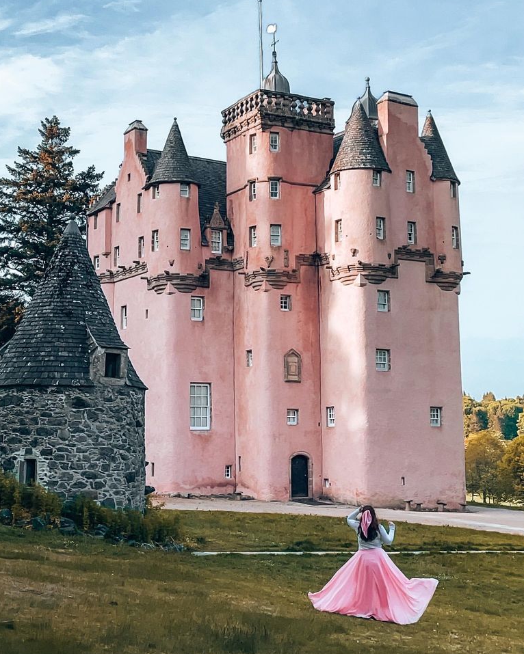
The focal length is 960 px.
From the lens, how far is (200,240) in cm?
4558

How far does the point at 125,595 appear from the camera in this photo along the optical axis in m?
14.8

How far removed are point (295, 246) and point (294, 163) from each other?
13.1ft

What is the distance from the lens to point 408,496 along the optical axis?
4212 centimetres

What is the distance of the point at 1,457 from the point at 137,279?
23783mm

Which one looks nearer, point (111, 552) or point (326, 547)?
point (111, 552)

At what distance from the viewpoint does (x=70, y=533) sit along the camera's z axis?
855 inches

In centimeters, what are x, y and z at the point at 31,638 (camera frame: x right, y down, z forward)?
(-282, 382, 1171)

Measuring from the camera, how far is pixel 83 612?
43.7 ft

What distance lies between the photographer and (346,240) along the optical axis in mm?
43095

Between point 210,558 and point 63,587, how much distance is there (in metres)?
6.39

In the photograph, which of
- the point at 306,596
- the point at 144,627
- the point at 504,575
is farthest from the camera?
the point at 504,575

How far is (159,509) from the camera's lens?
89.1 ft

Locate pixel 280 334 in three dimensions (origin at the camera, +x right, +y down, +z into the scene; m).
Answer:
(0.87, 0.35, 44.22)

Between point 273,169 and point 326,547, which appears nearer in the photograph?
point 326,547

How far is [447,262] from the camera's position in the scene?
149 ft

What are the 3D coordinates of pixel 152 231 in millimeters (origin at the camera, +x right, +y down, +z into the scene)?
(-5249, -4579, 45699)

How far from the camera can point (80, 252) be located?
90.8ft

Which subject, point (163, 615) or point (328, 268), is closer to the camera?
point (163, 615)

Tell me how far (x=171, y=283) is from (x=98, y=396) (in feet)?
66.2

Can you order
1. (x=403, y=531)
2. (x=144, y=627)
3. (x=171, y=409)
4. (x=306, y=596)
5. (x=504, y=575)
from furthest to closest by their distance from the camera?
(x=171, y=409) → (x=403, y=531) → (x=504, y=575) → (x=306, y=596) → (x=144, y=627)

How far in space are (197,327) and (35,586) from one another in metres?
31.1

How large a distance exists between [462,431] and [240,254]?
43.8 ft
